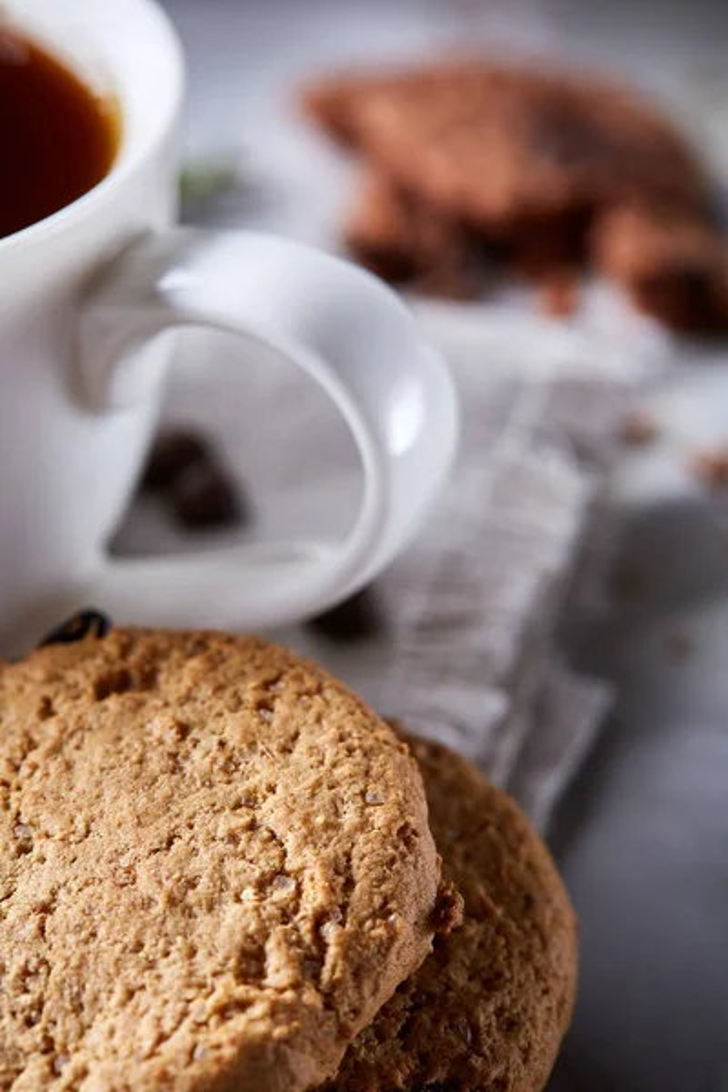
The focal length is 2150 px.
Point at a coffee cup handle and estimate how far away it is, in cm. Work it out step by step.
Location: (321, 348)
Edge pixels: (226, 235), (321, 606)
Size in the image = √((321 - 226)² + (606 - 235)²) = 383 px
True size ≈ 4.2 cm
Depth = focal length · true size / size in the image = 2150 · 4.2 / 383 = 23.6 cm
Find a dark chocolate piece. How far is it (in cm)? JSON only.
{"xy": [79, 628], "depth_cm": 24.9}
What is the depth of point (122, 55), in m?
0.254
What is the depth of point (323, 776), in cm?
22.1
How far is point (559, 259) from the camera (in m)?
0.363
